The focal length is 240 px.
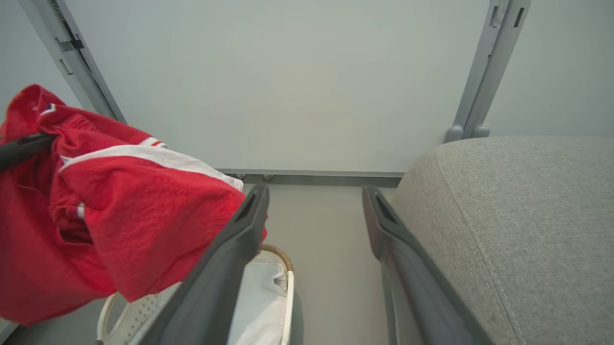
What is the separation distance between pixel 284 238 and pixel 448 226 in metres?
0.456

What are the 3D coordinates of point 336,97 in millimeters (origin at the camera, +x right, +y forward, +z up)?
(77, 604, 190)

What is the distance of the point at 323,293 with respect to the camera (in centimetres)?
52.0

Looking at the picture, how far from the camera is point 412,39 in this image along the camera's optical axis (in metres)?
0.506

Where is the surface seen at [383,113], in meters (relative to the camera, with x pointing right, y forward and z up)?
(0.201, 0.614, 0.152)

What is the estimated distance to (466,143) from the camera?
1.178 feet

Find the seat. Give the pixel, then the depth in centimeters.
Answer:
(503, 215), 23.7 centimeters

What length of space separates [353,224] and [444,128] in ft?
1.170

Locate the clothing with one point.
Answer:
(125, 215)

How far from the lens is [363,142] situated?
67.2cm

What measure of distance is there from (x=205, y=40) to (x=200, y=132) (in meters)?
0.268

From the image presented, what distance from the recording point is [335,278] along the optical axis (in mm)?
543

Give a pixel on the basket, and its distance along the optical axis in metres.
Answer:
(289,292), 0.367 metres

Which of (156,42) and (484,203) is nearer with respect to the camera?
(484,203)

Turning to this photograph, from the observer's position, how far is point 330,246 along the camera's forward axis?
0.614 meters

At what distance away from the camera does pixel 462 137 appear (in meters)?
0.625

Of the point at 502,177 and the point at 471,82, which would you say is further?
the point at 471,82

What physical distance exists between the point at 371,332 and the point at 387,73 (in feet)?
1.842

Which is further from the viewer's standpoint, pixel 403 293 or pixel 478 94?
pixel 478 94

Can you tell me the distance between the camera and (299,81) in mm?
588
